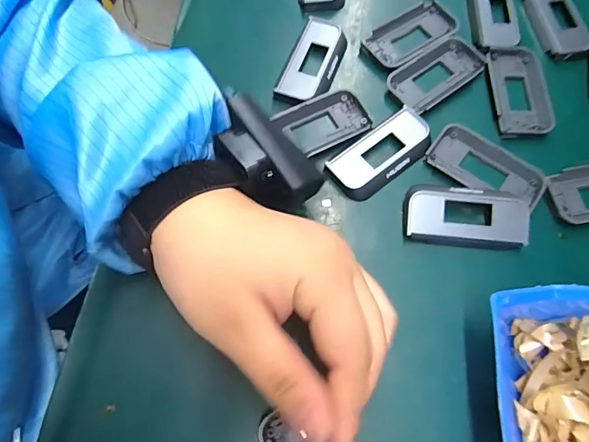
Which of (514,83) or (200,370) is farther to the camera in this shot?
(514,83)

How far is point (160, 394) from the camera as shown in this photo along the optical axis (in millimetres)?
232

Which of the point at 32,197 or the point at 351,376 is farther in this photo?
the point at 32,197

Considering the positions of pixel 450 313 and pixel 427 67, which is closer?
pixel 450 313

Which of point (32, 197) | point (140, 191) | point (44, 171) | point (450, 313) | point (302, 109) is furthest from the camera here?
point (32, 197)

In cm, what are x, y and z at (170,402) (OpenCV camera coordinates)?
(-6.9, 10.0, 23.2)

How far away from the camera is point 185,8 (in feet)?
1.13

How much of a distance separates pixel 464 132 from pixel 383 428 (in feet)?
0.64

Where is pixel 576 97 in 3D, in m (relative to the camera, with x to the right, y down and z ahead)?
(0.209, -0.091, 0.305)

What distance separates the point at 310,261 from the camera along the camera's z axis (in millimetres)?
175

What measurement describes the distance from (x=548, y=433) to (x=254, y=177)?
0.20m

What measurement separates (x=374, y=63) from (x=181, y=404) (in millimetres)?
268

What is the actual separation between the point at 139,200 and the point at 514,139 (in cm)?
24.9

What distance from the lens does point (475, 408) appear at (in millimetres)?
231

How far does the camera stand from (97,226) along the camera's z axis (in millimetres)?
193

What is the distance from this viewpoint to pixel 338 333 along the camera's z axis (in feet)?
0.56

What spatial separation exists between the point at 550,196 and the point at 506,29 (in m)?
0.14

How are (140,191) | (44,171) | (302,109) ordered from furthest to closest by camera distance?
(302,109) → (44,171) → (140,191)

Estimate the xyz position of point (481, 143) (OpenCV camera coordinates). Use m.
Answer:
(0.127, -0.053, 0.282)

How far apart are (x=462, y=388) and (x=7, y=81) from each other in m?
0.31

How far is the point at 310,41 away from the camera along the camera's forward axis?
314mm

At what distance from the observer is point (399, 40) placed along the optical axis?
0.32 metres

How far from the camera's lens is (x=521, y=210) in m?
0.26
